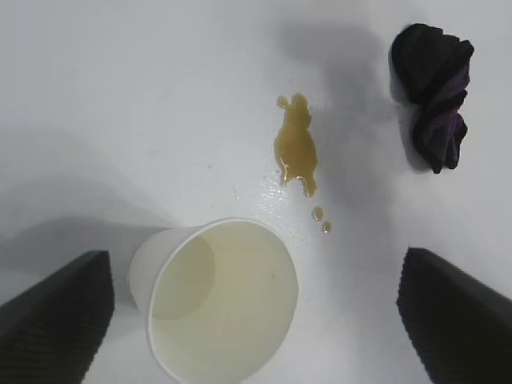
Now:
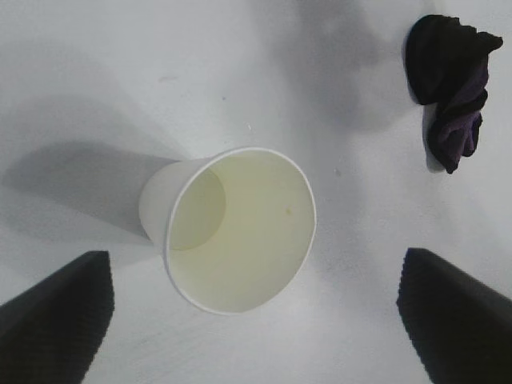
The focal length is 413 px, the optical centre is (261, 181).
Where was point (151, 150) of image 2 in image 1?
[141, 219]
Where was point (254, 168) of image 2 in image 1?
[239, 234]
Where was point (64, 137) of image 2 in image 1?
[56, 213]
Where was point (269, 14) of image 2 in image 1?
[251, 85]
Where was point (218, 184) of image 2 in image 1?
[208, 249]
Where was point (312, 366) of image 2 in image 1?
out of view
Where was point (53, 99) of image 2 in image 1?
[46, 178]
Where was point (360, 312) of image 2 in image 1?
[359, 372]
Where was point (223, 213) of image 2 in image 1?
[213, 277]
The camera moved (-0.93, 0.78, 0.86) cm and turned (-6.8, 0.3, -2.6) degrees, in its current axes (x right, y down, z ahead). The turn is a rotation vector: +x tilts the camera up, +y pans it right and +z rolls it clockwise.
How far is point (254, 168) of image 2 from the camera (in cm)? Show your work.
Same point in image 1: (239, 234)
Lens distortion: small
Without the rotation = (239, 234) rotated by (6.8, -0.3, 2.6) degrees = (236, 184)
Disparity in x = 236 - 254 = -18 px
Pixels from centre = 236 - 261 = -25 px
Depth = (focal length * move right - pixels from centre * move ahead) / disparity = (413 * (-0.93) - (-25) * 0.86) / (-18) = (-384.09 - (-21.5)) / (-18) = -362.59 / (-18) = 20.1 cm
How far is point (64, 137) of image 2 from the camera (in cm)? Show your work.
Same point in image 1: (56, 213)
Lens distortion: small
Without the rotation = (56, 213) rotated by (6.8, -0.3, 2.6) degrees = (53, 155)
Disparity in y = 155 - 137 = 18 px
Pixels from centre = 155 - 181 = -26 px
Depth = (focal length * move down - pixels from centre * move ahead) / disparity = (413 * 0.78 - (-26) * 0.86) / 18 = (322.14 - (-22.36)) / 18 = 344.5 / 18 = 19.1 cm
